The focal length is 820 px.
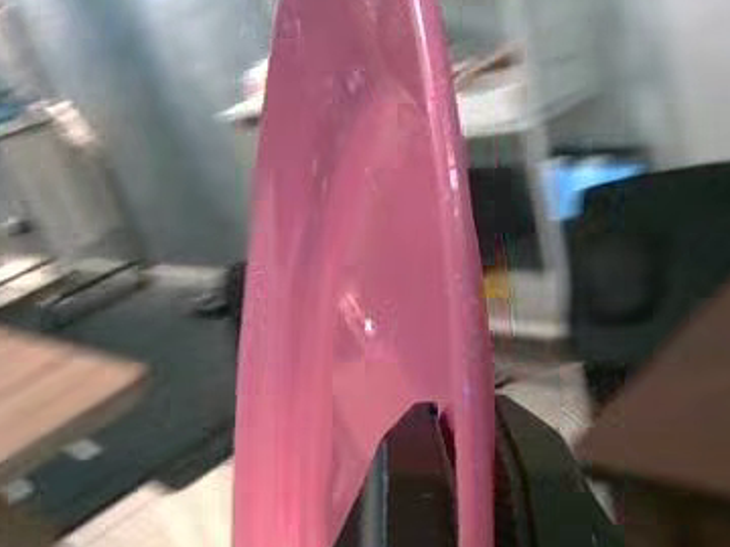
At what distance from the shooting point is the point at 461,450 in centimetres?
7.1

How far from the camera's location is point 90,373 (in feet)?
2.54

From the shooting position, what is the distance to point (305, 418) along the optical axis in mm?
195

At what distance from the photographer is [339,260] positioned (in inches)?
6.96

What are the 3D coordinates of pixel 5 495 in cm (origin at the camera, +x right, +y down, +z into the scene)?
(-29.3, 18.0, 65.5)

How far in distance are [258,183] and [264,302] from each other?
0.03 meters

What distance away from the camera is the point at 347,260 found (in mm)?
172

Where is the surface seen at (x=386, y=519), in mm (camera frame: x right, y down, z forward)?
(2, 23, 74)

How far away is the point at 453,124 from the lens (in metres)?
0.08

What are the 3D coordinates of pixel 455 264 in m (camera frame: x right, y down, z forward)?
(0.008, -0.001, 0.076)

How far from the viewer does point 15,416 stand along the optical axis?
73.2 cm

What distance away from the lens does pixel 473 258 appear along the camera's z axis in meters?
0.08

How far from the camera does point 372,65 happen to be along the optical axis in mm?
148
